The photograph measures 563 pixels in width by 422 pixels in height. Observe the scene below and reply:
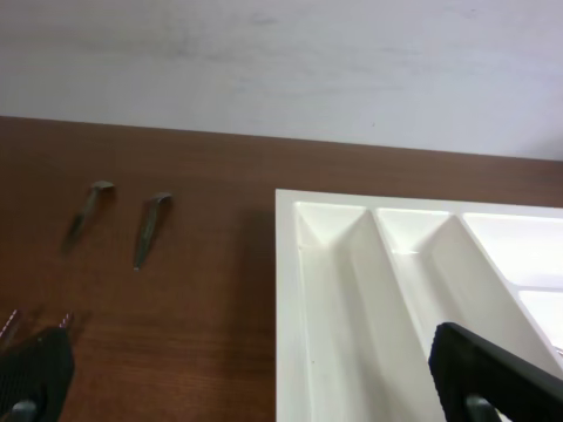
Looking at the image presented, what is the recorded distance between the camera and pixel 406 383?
25.1 centimetres

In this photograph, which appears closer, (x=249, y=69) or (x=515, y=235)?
(x=515, y=235)

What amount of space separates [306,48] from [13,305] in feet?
1.553

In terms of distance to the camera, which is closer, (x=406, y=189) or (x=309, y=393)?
(x=309, y=393)

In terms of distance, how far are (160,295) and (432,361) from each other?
10.22 inches

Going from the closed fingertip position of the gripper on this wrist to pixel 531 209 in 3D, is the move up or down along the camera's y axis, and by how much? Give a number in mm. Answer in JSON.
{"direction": "up", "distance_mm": 36}

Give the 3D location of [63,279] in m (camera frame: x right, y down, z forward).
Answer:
(-0.190, 0.060, 0.318)

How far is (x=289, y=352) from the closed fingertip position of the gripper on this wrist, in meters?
0.140

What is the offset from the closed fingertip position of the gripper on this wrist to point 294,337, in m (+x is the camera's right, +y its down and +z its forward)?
(0.016, 0.043, 0.140)

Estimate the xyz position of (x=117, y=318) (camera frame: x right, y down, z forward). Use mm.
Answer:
(-129, 85, 290)

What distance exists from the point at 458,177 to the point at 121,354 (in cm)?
48.4

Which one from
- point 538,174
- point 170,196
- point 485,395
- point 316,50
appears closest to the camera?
point 485,395

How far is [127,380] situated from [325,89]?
0.474 meters

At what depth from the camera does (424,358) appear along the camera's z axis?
23.7 cm

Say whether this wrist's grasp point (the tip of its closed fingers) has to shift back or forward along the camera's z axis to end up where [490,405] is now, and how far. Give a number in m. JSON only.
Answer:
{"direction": "back", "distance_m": 0.018}

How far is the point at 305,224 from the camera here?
1.188 ft

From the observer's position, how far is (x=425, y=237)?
1.240ft

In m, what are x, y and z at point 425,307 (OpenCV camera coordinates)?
(0.123, 0.083, 0.334)

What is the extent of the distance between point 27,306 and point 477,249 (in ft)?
1.216

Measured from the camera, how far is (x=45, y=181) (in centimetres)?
44.5

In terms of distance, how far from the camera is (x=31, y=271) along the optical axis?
1.057 feet

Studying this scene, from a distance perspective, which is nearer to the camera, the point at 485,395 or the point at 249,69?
the point at 485,395

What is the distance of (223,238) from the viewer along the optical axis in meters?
0.387

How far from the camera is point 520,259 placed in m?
0.390

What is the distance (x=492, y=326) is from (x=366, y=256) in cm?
10.6

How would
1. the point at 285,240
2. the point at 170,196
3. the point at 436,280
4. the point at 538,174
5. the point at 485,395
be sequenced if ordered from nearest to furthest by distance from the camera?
the point at 485,395, the point at 285,240, the point at 436,280, the point at 170,196, the point at 538,174

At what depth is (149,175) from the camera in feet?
1.579
